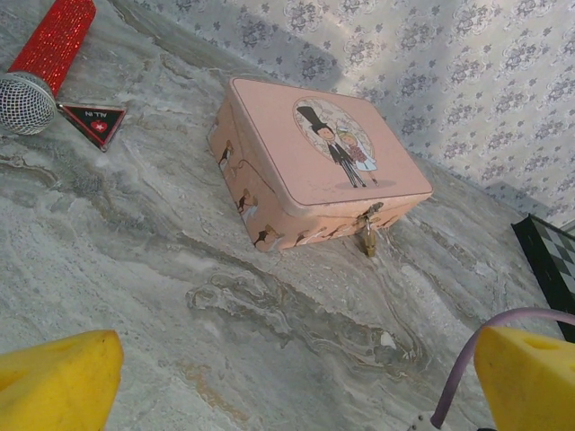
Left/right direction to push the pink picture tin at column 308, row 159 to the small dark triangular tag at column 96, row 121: left.
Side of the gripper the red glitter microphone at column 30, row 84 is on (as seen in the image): left
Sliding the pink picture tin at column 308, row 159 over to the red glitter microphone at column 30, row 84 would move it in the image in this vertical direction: up.
